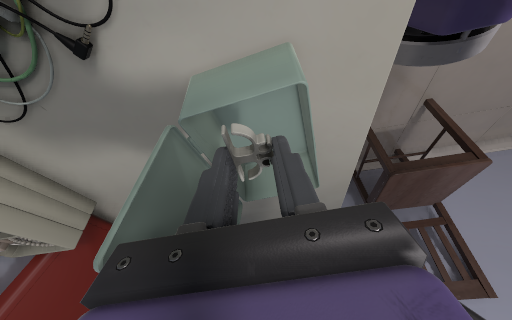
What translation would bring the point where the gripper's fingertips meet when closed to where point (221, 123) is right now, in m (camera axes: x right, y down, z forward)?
(-0.035, -0.037, 0.056)

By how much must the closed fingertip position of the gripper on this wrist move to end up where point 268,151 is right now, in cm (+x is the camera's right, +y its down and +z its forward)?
(1.1, -0.4, -0.8)

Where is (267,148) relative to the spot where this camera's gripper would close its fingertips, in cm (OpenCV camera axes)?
(1.0, -0.6, -0.8)

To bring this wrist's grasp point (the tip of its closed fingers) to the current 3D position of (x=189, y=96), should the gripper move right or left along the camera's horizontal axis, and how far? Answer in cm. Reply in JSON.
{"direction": "left", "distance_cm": 4.8}

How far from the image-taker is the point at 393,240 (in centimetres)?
5.2

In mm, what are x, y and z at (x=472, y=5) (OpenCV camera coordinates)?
(511, -365, 463)

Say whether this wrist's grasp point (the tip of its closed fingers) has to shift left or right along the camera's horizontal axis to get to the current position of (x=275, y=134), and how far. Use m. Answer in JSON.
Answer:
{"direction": "right", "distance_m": 0.024}

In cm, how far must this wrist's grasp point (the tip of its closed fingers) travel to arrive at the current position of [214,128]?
6.4

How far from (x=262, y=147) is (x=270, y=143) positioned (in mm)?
11

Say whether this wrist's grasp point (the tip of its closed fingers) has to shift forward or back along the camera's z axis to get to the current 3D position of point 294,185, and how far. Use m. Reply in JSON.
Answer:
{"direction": "back", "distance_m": 0.061}

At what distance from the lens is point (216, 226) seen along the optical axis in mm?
85

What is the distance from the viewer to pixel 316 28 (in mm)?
146

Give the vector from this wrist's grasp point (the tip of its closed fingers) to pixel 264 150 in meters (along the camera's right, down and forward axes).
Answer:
(0.008, -0.005, -0.007)

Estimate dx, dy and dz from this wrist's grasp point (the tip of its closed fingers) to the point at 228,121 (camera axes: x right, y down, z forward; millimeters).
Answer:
(-27, -38, 54)

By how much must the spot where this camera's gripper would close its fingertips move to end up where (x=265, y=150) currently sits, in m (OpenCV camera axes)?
(0.009, -0.005, -0.008)

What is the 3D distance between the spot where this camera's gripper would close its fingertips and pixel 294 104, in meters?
0.078

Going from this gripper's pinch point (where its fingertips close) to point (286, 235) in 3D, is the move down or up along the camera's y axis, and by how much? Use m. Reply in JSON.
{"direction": "down", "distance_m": 0.026}

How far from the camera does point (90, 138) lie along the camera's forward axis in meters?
0.220
